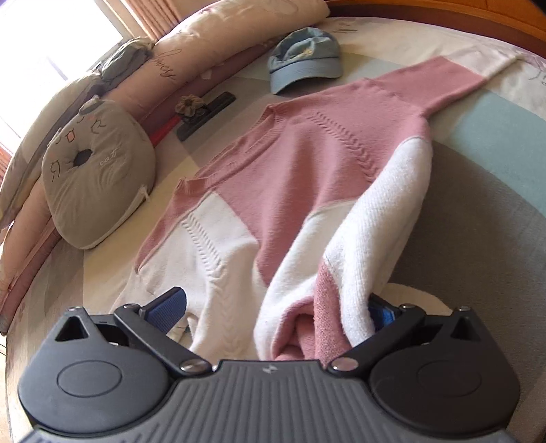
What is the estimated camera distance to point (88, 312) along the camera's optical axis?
1.187 feet

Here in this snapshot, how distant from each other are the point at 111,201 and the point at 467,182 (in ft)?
1.878

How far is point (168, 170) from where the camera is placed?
0.490m

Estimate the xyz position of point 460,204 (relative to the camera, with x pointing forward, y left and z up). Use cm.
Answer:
(20.5, -18.6, 1.9)

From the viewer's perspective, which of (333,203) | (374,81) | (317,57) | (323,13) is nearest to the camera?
(333,203)

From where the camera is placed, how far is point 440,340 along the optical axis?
65 millimetres

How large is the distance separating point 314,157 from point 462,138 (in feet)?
0.643

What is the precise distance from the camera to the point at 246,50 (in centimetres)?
64.2

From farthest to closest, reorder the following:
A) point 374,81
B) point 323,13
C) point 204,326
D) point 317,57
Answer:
point 323,13
point 317,57
point 374,81
point 204,326

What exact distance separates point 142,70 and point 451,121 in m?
0.705

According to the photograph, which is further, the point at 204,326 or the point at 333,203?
the point at 333,203

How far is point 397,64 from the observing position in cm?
38.0

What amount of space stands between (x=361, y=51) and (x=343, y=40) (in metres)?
0.115

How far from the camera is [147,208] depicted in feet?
1.466

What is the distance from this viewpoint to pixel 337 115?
13.46 inches

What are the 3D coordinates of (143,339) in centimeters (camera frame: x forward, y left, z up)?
(7.0, 4.3, -3.8)

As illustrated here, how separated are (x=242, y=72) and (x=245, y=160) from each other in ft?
1.469

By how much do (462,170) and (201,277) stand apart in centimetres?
32.1

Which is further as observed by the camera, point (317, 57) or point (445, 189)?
point (317, 57)

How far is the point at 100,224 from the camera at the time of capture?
0.446m

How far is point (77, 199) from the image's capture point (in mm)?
443

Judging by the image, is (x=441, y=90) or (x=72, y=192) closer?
(x=441, y=90)

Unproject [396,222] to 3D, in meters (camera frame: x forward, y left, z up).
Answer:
(0.156, -0.082, 0.000)
